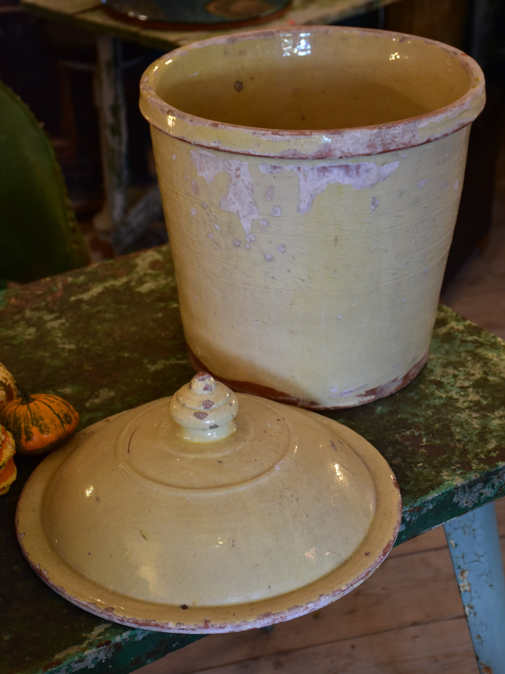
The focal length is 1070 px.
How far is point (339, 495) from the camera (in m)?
0.989
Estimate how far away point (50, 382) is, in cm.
124.4
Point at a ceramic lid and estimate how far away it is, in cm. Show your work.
Location: (208, 513)
Edges: (17, 524), (397, 502)
Size in pixels = √((397 − 17)² + (524 − 502)²) = 381 px
True size ≈ 34.3 cm
Depth = focal length × true size ÷ size in pixels = 1070 × 34.3 ÷ 381 = 96.3 cm
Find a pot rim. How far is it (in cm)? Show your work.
Location: (312, 139)
Edges: (142, 112), (481, 109)
Size in pixels = √((481 − 142)² + (112 − 109)²) = 339 px
True size ≈ 31.2 cm
Depth = focal length × true size ÷ size in pixels = 1070 × 31.2 ÷ 339 = 98.5 cm
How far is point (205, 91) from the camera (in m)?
1.211
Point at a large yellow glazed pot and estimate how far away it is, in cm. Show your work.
Location: (312, 201)
Edges: (307, 406), (315, 26)
Size in pixels = √((315 − 307)² + (406 − 26)²) = 380 px
True size ≈ 38.8 cm
Depth = focal length × true size ÷ size in pixels = 1070 × 38.8 ÷ 380 = 109.3 cm
